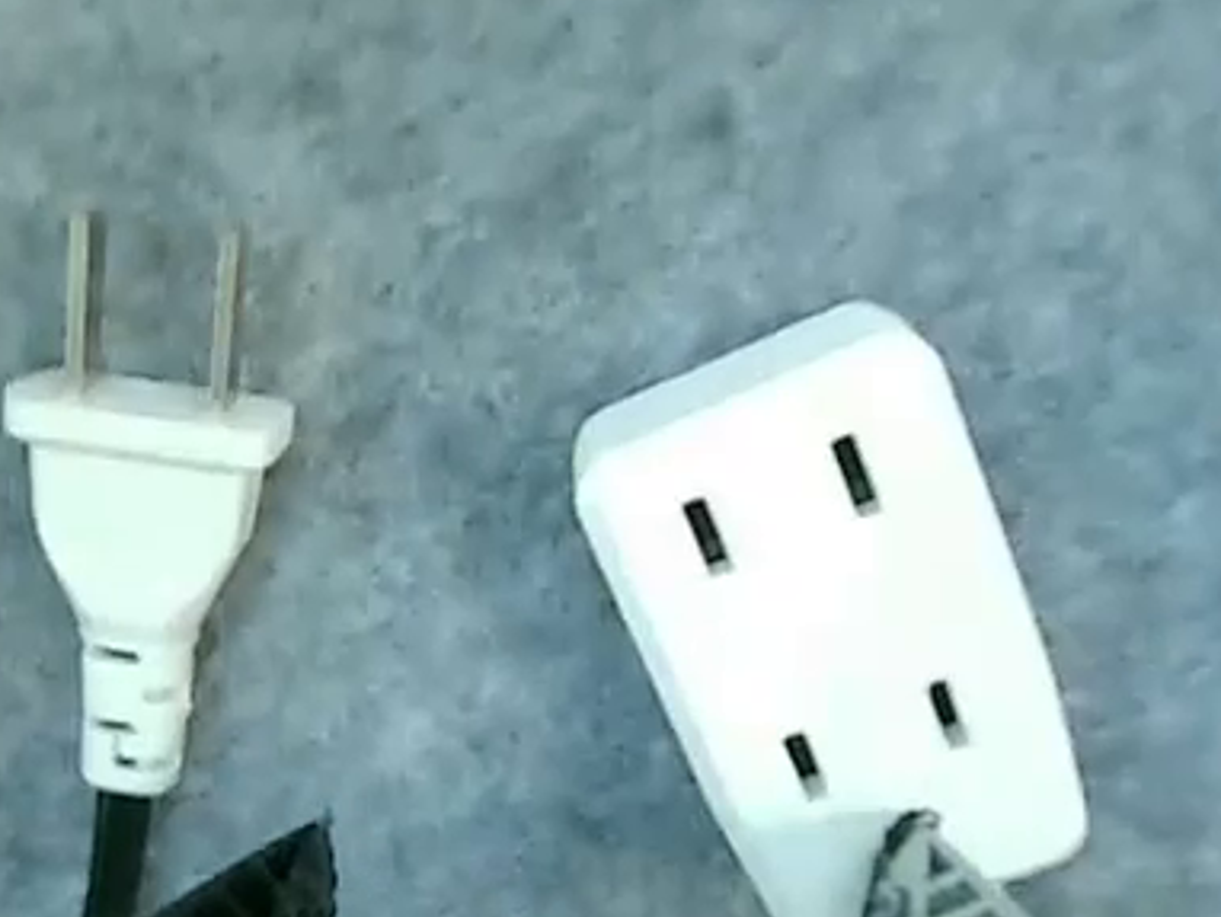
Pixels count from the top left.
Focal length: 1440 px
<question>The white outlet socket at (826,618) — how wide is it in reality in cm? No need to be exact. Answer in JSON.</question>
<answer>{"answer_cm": 3}</answer>
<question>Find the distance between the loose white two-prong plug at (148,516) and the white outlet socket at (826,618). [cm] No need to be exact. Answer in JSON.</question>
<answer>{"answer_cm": 6}</answer>
